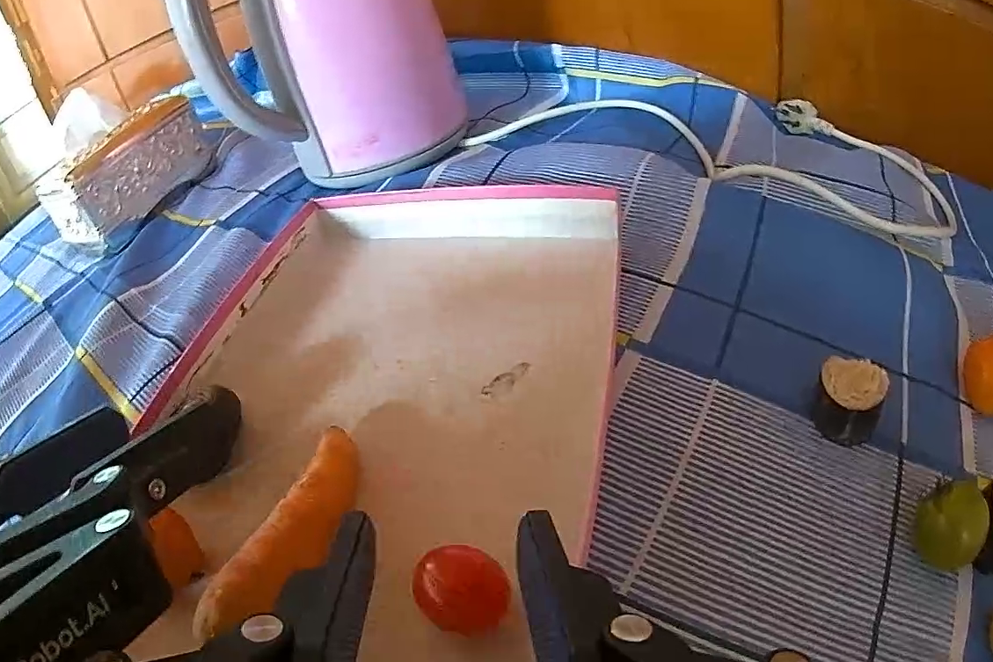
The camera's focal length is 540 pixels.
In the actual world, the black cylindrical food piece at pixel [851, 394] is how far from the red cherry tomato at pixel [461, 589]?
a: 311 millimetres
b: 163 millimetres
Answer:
b
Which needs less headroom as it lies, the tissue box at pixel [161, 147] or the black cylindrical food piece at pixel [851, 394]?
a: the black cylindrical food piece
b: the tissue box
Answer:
a
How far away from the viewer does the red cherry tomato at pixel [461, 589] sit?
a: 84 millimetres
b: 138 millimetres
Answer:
b
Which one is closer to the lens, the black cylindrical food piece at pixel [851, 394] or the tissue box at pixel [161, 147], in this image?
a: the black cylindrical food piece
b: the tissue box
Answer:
a
